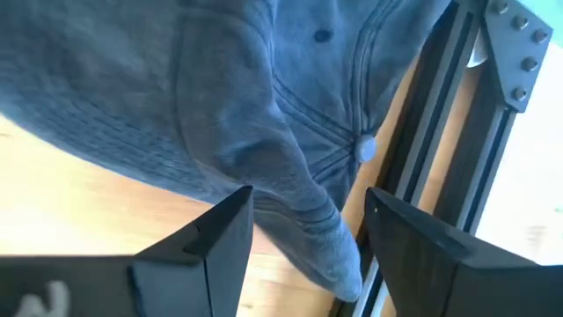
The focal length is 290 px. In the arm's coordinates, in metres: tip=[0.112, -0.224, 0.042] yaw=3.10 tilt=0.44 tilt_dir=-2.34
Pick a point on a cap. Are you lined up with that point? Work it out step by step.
Cap: at (303, 206)
Going straight down, the gripper lands at: (300, 202)
Gap right in the image ~ 0.002 m
Gap up in the image ~ -0.002 m
Image right, in the arm's axes = (cos(yaw), sin(yaw)) = (cos(3.10), sin(3.10)) = (-0.999, 0.042)
Image up, in the arm's axes = (-sin(yaw), cos(yaw)) = (-0.042, -0.999)
Move = gap right * image right + gap up * image up = 0.002 * (-0.999, 0.042) + (-0.002) * (-0.042, -0.999) = (-0.002, 0.002) m
Goal = tip + move = (0.112, -0.224) + (-0.002, 0.002) = (0.110, -0.222) m
Distance to move = sqrt((-0.002)**2 + 0.002**2) = 0.003 m
Lined up (within 0.02 m)? 0.003 < 0.02, so yes
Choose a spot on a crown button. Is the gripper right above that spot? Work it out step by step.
Crown button: at (361, 151)
Going straight down, the gripper lands at: (300, 202)
Gap right in the image ~ 0.049 m
Gap up in the image ~ 0.021 m
Image right, in the arm's axes = (cos(yaw), sin(yaw)) = (cos(3.10), sin(3.10)) = (-0.999, 0.042)
Image up, in the arm's axes = (-sin(yaw), cos(yaw)) = (-0.042, -0.999)
Move = gap right * image right + gap up * image up = 0.049 * (-0.999, 0.042) + 0.021 * (-0.042, -0.999) = (-0.050, -0.019) m
Goal = tip + move = (0.112, -0.224) + (-0.050, -0.019) = (0.062, -0.243) m
Distance to move = sqrt((-0.050)**2 + (-0.019)**2) = 0.053 m
Lined up (within 0.02 m)? 0.053 >= 0.02, so no
